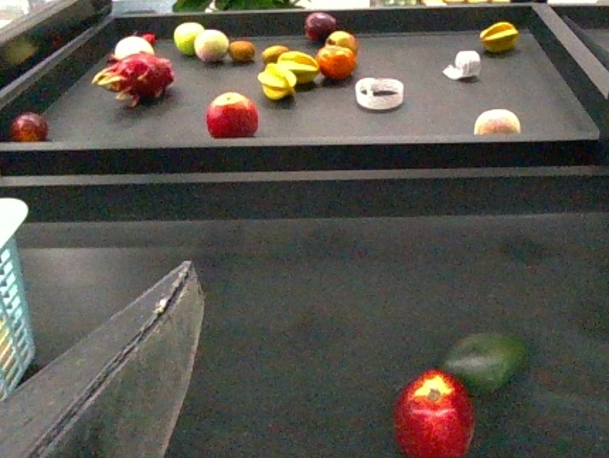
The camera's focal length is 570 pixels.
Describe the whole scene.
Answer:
A dark surface fills the foreground, with a shiny red fruit and a dark green item near the bottom right and part of a light blue container at the left edge. Behind it is a black tray-like area with raised edges, holding scattered fruit such as a dragon fruit and yellow star fruit, along with a couple of white items. A grey, wedge-shaped piece juts in from the lower left.
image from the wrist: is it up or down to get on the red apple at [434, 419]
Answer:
down
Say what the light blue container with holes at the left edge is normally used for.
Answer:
It is normally used for holding or carrying things.
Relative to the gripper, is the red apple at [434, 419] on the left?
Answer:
nope
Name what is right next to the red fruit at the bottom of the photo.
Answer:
a dark green object
